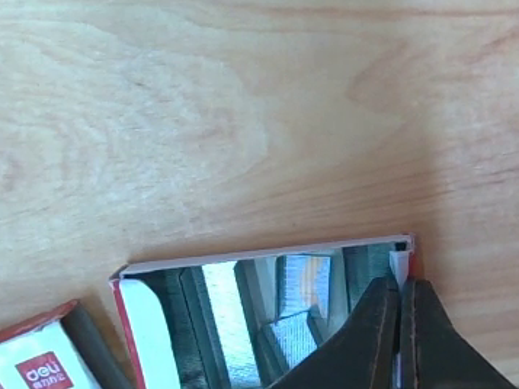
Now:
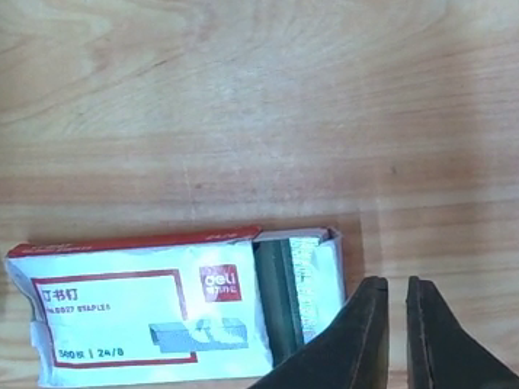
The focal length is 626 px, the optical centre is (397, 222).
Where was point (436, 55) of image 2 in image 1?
[263, 196]
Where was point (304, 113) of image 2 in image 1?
[129, 259]
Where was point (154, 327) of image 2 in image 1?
out of view
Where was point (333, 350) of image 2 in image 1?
on the gripper
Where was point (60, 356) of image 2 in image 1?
out of view
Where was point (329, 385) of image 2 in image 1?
on the gripper
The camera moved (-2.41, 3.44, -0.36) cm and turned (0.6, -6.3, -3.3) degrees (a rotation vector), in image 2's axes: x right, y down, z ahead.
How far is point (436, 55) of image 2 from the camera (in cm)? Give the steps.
Same point in image 1: (263, 196)
Lens distortion: small
With the camera's turn undone = (263, 196) rotated by (-0.6, 6.3, 3.3) degrees = (335, 197)
Parallax in y = 197 - 55 = 142 px
Pixels from centre = 197 - 222 = -25 px
Depth = (focal length · move down - pixels from centre · move ahead) / parallax = (626 · 3.44 - (-25) · (-0.36)) / 142 = (2153.44 - 9) / 142 = 2144.44 / 142 = 15.1 cm
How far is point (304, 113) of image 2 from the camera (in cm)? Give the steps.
Same point in image 1: (129, 259)
Lens distortion: small
With the camera's turn undone = (129, 259) rotated by (-0.6, 6.3, 3.3) degrees = (205, 251)
Parallax in y = 251 - 113 = 138 px
Pixels from centre = 251 - 222 = 29 px
Depth = (focal length · move down - pixels from centre · move ahead) / parallax = (626 · 3.44 - 29 · (-0.36)) / 138 = (2153.44 - (-10.44)) / 138 = 2163.88 / 138 = 15.7 cm
